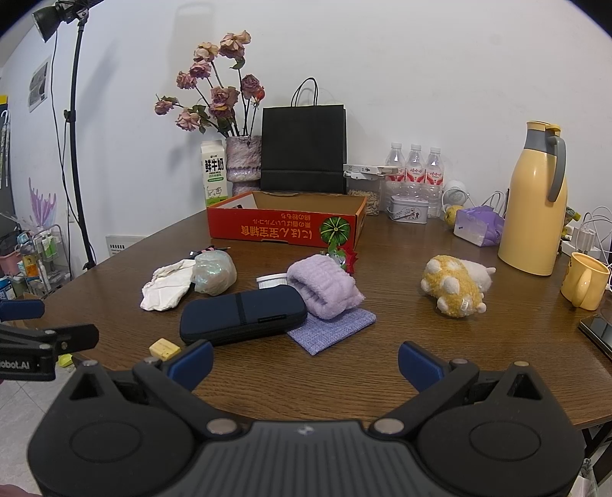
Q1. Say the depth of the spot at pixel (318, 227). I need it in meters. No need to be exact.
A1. 0.54

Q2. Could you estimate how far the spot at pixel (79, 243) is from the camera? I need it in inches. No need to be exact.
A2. 52

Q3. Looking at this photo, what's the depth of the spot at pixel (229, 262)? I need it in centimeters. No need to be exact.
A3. 39

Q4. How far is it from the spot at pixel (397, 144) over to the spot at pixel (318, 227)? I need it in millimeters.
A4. 460

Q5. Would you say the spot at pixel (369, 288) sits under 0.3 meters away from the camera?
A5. no

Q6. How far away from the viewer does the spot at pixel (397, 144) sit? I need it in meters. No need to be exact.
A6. 0.77

